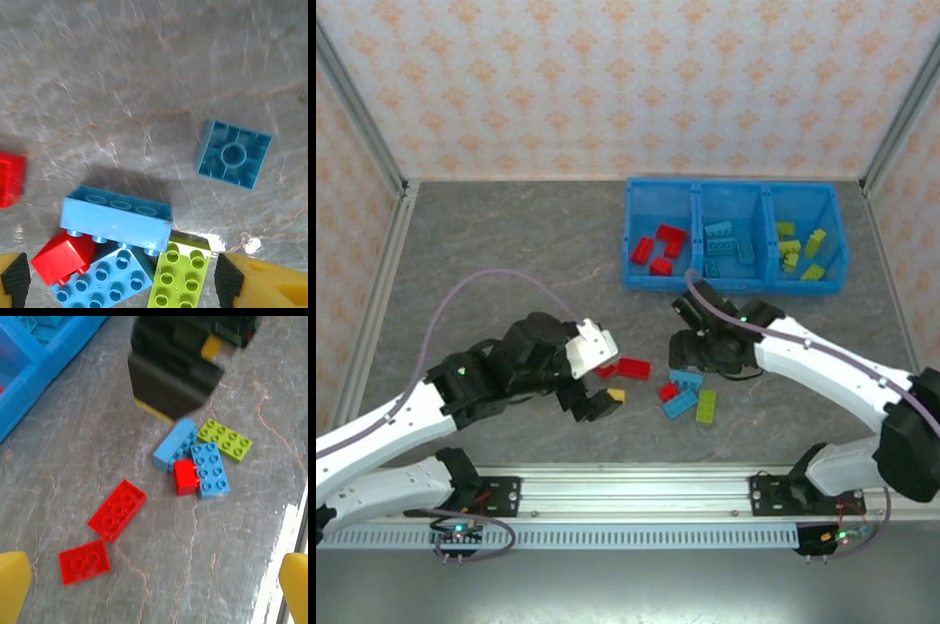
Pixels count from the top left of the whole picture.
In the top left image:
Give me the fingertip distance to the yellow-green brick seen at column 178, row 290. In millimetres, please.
105 millimetres
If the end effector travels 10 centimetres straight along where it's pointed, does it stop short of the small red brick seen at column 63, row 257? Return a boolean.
false
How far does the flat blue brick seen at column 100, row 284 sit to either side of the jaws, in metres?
left by 0.013 metres
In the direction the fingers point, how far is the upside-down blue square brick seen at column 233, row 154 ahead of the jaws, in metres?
0.069 metres
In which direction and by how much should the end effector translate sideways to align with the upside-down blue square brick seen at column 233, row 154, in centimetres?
right by 6.2 centimetres
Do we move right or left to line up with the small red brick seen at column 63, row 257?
left
